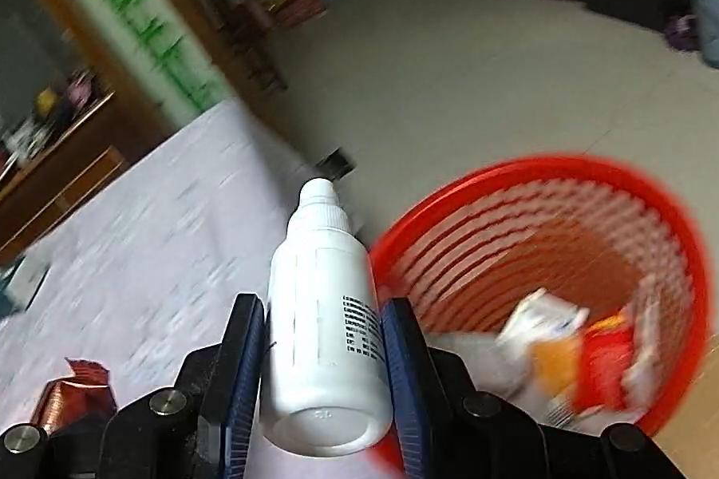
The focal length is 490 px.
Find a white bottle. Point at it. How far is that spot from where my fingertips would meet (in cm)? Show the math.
Where the fingertips would meet: at (321, 317), depth ≈ 12.9 cm
White bottle: at (323, 334), depth ≈ 10.4 cm
Ahead = object depth − fingertip depth = 10.4 − 12.9 = -2.5 cm
Right of the fingertips ≈ 0.0 cm
Down from the fingertips ≈ -0.3 cm
Total distance = √(ahead² + right² + down²) = √((-2.5)² + 0.0² + (-0.3)²) = 2.5 cm
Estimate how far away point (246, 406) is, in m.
0.087
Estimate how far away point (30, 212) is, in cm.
120.1
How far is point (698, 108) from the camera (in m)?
1.165
